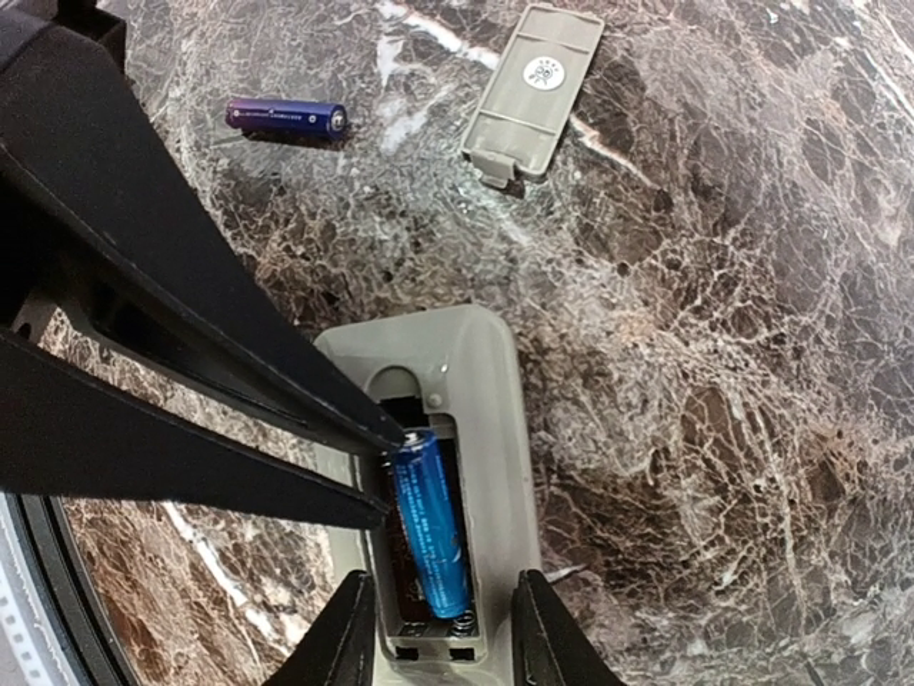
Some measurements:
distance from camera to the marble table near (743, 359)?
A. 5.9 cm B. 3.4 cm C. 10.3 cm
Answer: C
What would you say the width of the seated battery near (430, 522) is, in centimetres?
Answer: 1.1 cm
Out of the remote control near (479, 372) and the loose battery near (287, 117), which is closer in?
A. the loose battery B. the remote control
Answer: B
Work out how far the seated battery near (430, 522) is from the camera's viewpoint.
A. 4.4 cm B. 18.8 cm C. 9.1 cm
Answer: C
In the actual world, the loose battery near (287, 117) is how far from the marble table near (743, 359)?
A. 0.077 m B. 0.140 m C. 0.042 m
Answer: B
